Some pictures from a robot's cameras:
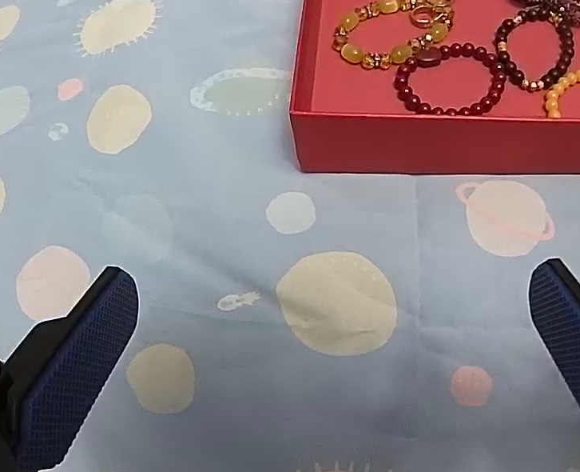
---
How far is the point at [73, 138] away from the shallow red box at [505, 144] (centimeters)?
Somewhere around 24.4cm.
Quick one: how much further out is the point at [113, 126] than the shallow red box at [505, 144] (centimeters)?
7.0cm.
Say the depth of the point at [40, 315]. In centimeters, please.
The point at [40, 315] sits about 23.6cm away.
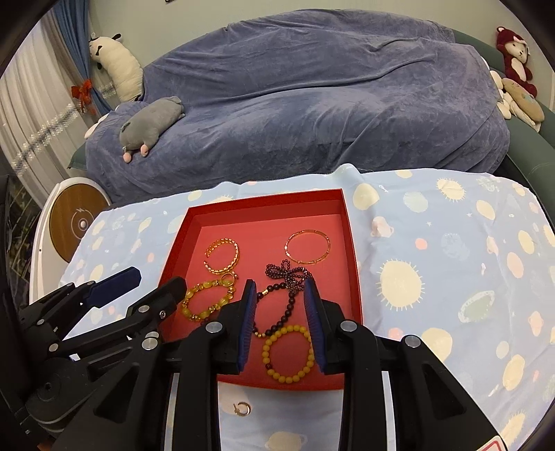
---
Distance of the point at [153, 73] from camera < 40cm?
no
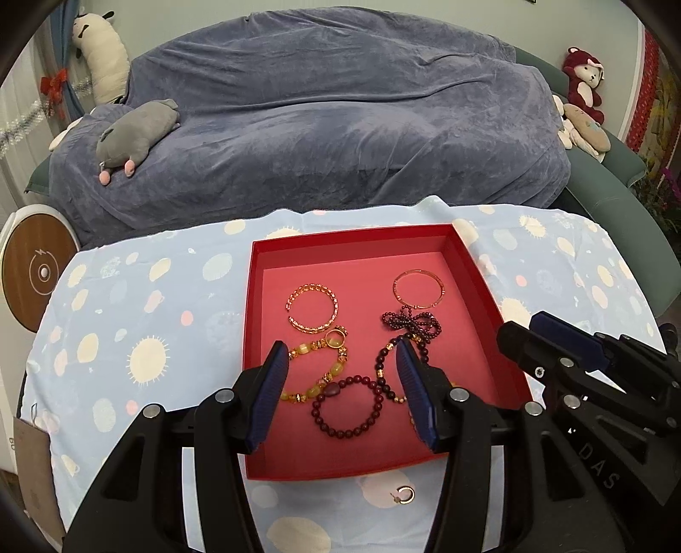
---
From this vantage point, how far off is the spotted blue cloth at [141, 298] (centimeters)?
That's 28.6cm.
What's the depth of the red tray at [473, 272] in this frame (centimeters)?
It's roughly 26.4cm from the lens.
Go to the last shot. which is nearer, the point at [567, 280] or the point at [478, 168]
It looks like the point at [567, 280] is nearer.
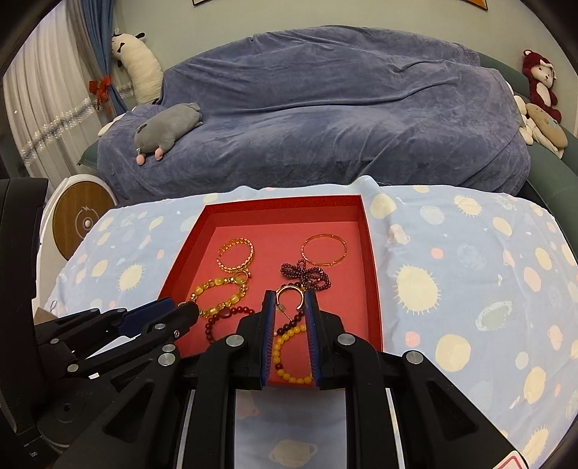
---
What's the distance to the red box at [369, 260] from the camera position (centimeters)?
The red box at [369, 260] sits about 23.8cm away.
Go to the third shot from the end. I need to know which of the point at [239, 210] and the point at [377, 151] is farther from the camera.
The point at [377, 151], by depth.
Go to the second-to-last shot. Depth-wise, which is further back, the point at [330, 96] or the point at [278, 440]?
My answer is the point at [330, 96].
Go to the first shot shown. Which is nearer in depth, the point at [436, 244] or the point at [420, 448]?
It's the point at [420, 448].
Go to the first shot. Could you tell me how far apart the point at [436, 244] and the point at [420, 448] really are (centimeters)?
9.6cm
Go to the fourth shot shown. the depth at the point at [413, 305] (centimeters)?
About 22.0cm from the camera.
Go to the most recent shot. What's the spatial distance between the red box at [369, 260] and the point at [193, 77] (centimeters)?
Around 154.2cm.
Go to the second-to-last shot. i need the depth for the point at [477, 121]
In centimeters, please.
I'd estimate 79.2cm.
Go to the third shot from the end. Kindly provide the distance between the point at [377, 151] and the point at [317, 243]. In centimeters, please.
Around 61.9cm, point to point.
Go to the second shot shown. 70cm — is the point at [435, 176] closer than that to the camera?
yes
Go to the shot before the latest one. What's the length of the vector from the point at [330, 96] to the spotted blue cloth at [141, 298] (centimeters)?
~100.6cm
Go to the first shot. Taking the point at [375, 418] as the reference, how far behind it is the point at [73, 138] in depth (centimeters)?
I'd say 7.7cm.
